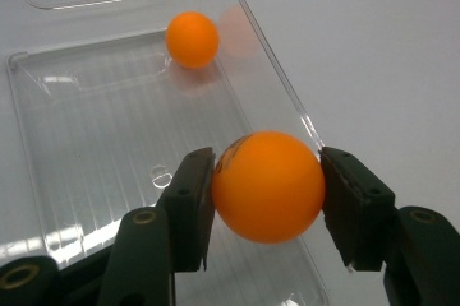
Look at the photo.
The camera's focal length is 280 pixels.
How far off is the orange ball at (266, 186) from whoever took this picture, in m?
0.082 m or so.
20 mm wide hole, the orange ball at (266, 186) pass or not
nope
